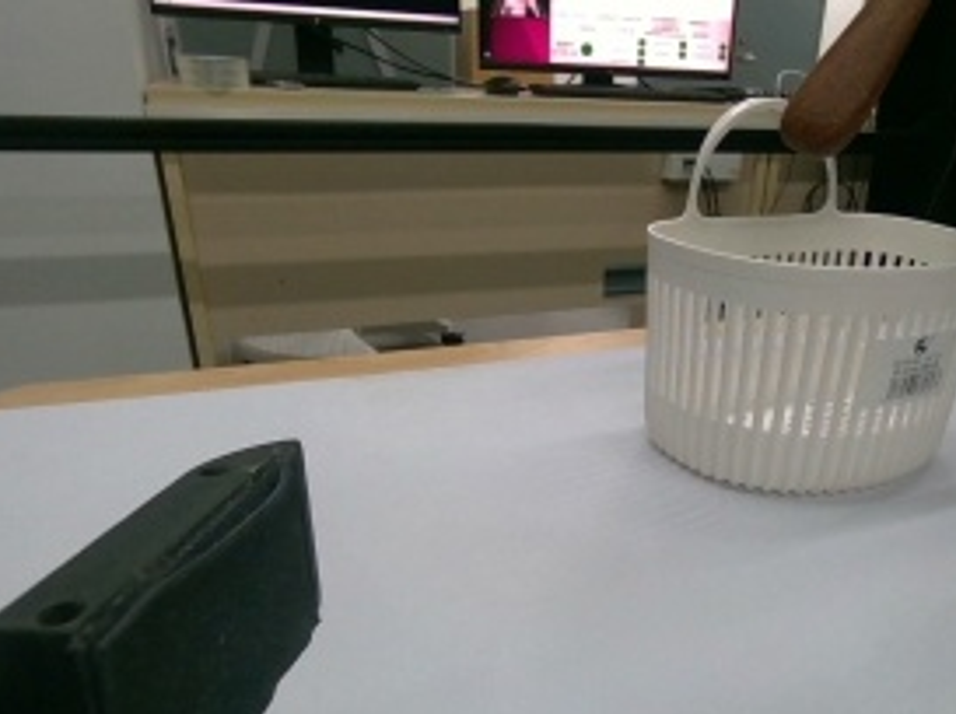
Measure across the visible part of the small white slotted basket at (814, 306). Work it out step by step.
Real size ≈ 15.4 cm
Opposite edges: (648, 231), (946, 414)
Size in pixels = √((946 - 648)² + (414 - 231)²) = 350 px
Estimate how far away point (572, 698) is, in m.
0.218
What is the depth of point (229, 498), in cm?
7.3
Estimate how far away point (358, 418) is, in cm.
39.1
